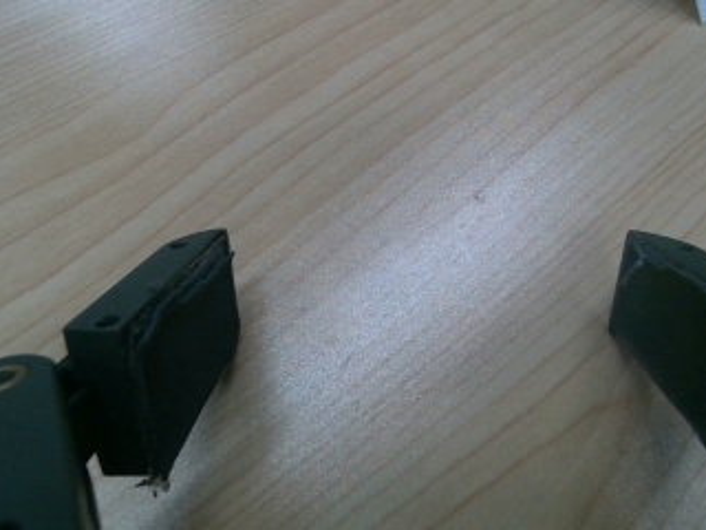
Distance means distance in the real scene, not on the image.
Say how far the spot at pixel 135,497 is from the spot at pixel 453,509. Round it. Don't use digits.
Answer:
Six centimetres
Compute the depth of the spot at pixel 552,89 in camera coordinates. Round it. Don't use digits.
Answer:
Thirteen centimetres
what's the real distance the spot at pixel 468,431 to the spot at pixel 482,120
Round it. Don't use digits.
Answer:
Eight centimetres
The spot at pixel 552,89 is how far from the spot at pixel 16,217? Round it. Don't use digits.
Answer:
Fourteen centimetres
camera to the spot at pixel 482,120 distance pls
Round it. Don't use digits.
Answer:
Thirteen centimetres
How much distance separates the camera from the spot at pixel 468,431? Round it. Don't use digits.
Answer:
Nine centimetres
